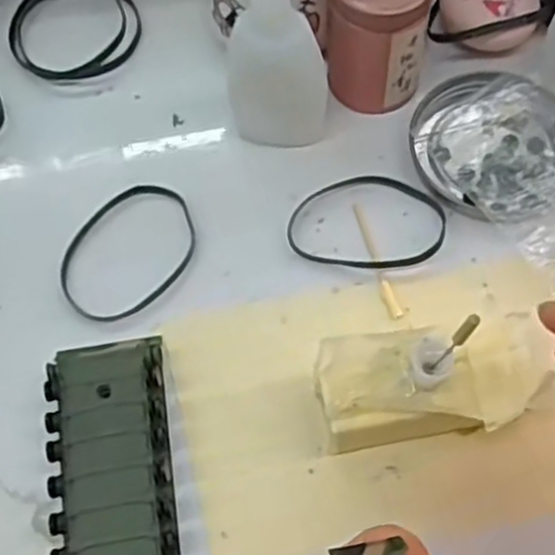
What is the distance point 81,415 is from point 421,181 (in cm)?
17.9

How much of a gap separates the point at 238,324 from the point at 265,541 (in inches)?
3.55

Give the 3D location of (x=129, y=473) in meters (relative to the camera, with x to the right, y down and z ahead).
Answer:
(-0.055, 0.074, 0.284)

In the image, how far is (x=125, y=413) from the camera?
294mm

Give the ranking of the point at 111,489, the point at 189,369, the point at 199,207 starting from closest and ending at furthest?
the point at 111,489 < the point at 189,369 < the point at 199,207

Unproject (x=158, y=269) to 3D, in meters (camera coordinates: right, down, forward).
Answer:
(-0.051, -0.003, 0.333)

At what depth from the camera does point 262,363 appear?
1.020 feet

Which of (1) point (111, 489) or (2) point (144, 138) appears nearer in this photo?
(1) point (111, 489)

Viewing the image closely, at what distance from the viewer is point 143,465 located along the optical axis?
28.5 cm

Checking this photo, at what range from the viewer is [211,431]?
0.30 meters

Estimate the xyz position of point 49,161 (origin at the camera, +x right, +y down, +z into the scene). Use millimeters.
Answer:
(-105, -53, 362)

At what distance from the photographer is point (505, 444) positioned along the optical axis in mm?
287

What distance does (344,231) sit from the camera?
0.34 meters

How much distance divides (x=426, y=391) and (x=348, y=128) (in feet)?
0.49

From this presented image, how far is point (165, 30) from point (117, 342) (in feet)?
0.56

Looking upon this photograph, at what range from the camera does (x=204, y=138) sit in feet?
1.20

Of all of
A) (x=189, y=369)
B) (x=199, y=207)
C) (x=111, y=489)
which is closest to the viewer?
(x=111, y=489)

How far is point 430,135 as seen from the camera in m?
0.36

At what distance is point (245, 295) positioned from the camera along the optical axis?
1.067 ft

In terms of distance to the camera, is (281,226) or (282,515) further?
(281,226)

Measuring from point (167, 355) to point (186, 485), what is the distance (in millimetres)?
55

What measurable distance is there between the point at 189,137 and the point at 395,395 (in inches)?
6.66

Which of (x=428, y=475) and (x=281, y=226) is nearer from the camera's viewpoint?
(x=428, y=475)
